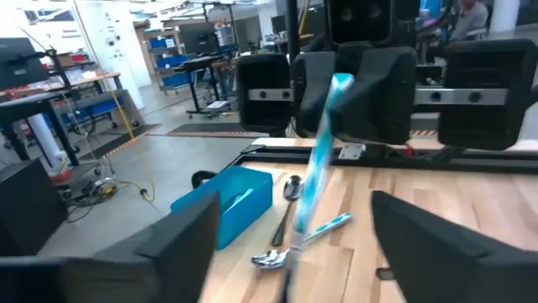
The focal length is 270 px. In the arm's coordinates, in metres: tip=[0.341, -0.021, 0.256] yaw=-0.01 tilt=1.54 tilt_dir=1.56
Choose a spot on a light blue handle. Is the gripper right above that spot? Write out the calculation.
Light blue handle: pixel (322, 160)
Spot straight below the gripper: below the picture
Gap right in the picture ≈ 0.014 m
Gap up in the picture ≈ 0.019 m
Picture right, in the arm's axes = (cos(yaw), sin(yaw)) = (cos(-0.01), sin(-0.01)) = (1.000, -0.010)
Picture up, in the arm's axes = (-sin(yaw), cos(yaw)) = (0.010, 1.000)
Move = gap right × picture right + gap up × picture up = 0.014 × (1.000, -0.010) + 0.019 × (0.010, 1.000) = (0.014, 0.019) m
Target = tip + move = (0.341, -0.021) + (0.014, 0.019) = (0.355, -0.002) m
Distance to move = √(0.014² + 0.019²) = 0.024 m
Lined up (within 0.02 m)? 0.024 ≥ 0.02, so no
